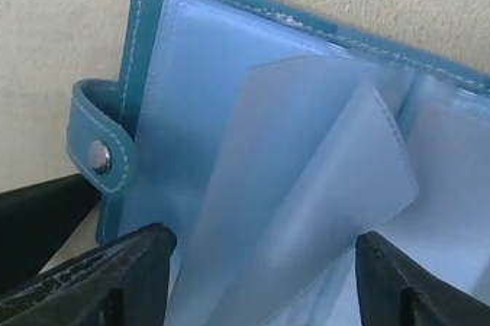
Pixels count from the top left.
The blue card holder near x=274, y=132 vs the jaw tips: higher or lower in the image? higher
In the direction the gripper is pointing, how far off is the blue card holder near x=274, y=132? 3 cm
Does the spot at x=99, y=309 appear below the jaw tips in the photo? yes
